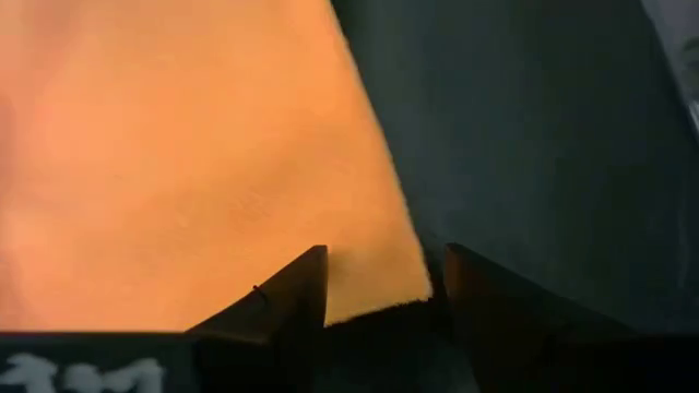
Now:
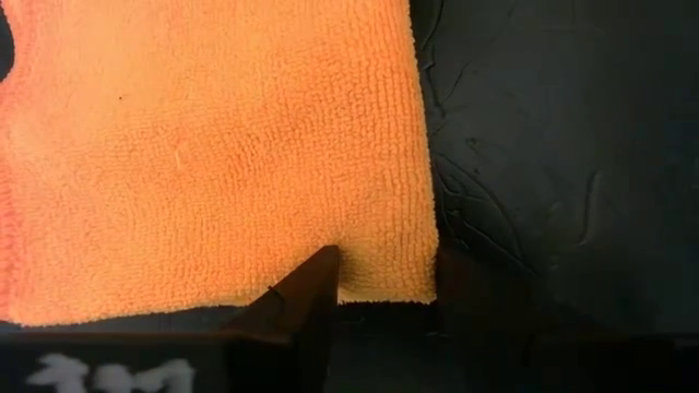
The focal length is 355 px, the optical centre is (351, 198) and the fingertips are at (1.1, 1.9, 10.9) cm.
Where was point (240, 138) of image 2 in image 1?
[244, 193]
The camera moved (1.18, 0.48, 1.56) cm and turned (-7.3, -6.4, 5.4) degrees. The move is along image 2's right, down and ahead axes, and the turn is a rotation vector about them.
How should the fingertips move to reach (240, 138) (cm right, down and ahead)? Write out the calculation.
Same point in image 1: (244, 193)
Lens distortion: small
Without the rotation = (244, 193) rotated by (7.3, 6.4, -5.4) degrees = (283, 156)
Shift in x = 283 - 240 = 43 px
Pixels from centre = 283 - 351 = -68 px
Depth = (focal length · move right - pixels from centre · move ahead) / shift = (355 · 1.18 - (-68) · 1.56) / 43 = (418.9 - (-106.08)) / 43 = 524.98 / 43 = 12.2 cm
Right of the camera = (x - centre x) · depth / focal length = (240 - 351) · 12.2 / 355 = -3.8 cm
Down from the camera = (y - centre y) · depth / focal length = (138 - 198) · 12.2 / 355 = -2.1 cm
Offset = (right, down, depth) - fingertips = (-3.8, -2.1, 12.2) - (1.1, 1.9, 10.9) = (-4.9, -4.0, 1.3) cm
Between the fingers? no
